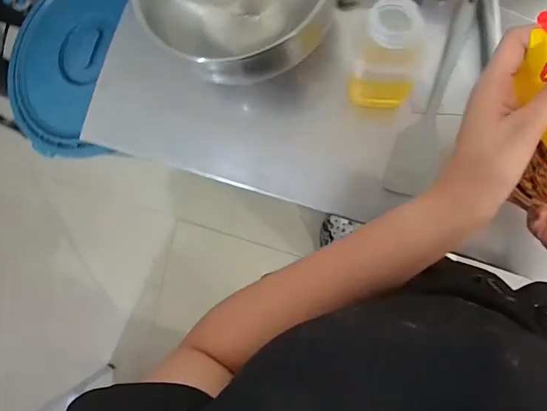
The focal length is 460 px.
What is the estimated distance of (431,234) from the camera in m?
0.252

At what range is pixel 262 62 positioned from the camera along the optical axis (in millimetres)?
463

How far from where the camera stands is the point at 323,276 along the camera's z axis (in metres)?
0.274

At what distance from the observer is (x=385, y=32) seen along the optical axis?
320 mm

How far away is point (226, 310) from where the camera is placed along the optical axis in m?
0.312

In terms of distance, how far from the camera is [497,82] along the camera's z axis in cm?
23.9

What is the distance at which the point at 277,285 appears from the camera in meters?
0.294

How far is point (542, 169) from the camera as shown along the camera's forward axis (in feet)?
0.960
